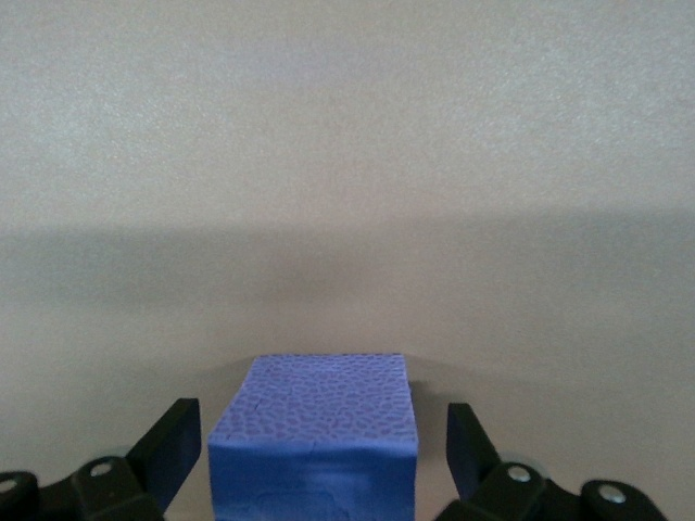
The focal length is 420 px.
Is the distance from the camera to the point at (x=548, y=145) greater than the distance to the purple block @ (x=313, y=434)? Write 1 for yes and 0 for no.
1
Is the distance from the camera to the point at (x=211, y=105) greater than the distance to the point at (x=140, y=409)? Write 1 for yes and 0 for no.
0
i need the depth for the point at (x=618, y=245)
0.153 meters.
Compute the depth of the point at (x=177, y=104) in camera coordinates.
0.151 meters.
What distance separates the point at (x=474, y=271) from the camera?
0.157 meters.
